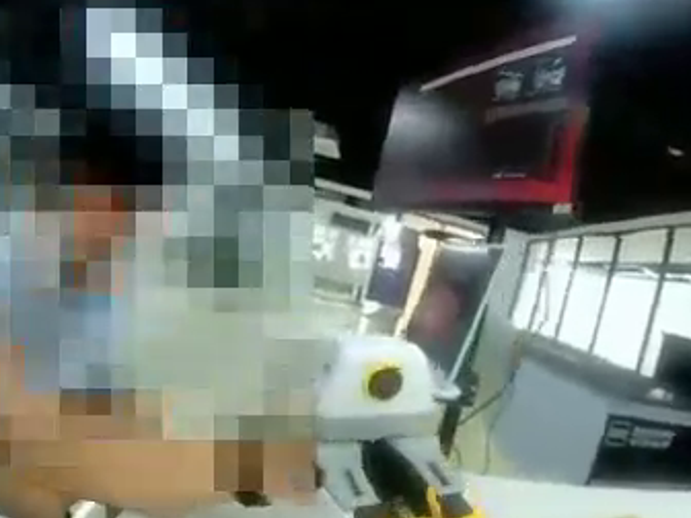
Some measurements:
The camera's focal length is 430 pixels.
**Question:** What's the range from the camera to the point at 620,455? I need it in feet. Answer in JSON.
**Answer:** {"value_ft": 5.7}

**Question:** how much farther is the point at 652,276 compared to the point at 529,447
I need it in feet. Answer in JSON.
**Answer:** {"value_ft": 4.0}

**Question:** How far does the point at 620,455 sit from the point at 652,276? I need it in feet. Answer in JSON.
**Answer:** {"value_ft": 8.7}

**Question:** Between the point at 663,194 and the point at 576,381, what's the distance? I need it in feet. Answer in JSON.
**Answer:** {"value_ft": 7.5}

